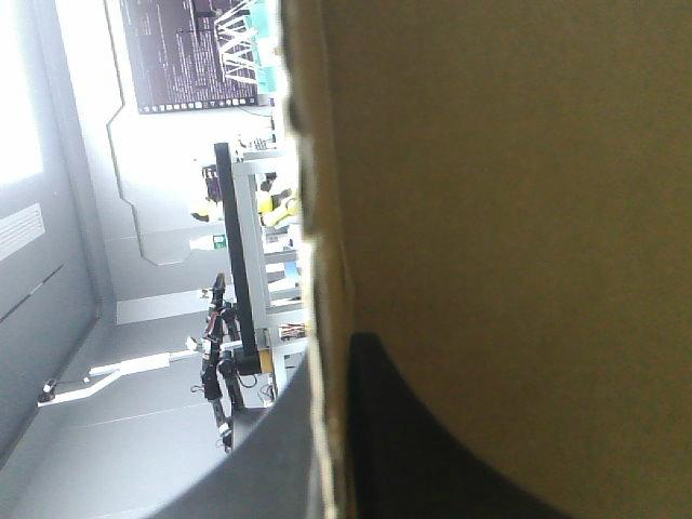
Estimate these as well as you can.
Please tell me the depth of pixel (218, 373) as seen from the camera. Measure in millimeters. 2018
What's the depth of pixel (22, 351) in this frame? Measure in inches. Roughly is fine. 148
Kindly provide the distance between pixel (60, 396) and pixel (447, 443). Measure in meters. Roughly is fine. 2.60
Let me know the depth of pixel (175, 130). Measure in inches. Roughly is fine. 179
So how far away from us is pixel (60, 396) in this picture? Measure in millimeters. 2280
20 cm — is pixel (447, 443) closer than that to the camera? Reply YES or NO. YES.
